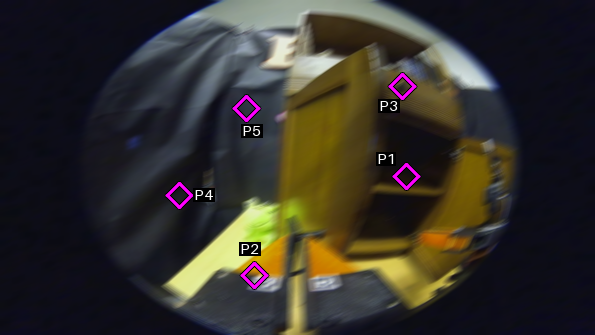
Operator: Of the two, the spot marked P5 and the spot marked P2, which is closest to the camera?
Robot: the spot marked P2
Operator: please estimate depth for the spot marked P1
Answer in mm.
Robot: about 505 mm
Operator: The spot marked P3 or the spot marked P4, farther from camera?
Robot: the spot marked P4
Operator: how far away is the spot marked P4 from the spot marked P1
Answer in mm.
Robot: about 924 mm
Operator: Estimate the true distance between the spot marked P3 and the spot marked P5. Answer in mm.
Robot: about 637 mm
